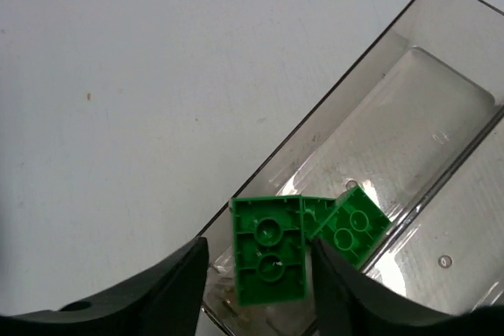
What's the biggest dimension of the small green studded plastic brick at pixel x=266, y=222 (centimetres)? Leave out the unit.

5.0

the small green studded plastic brick at pixel x=266, y=222 how wide
Measure in centimetres. Leave out the unit.

3.4

The small green studded plastic brick at pixel x=266, y=222 from the green lego at pixel x=317, y=209, distance (centimetres)? Leave out the unit.

6.1

Need depth of the small green studded plastic brick at pixel x=266, y=222 from the camera. Measure in centimetres. Leave out the unit.

16.5

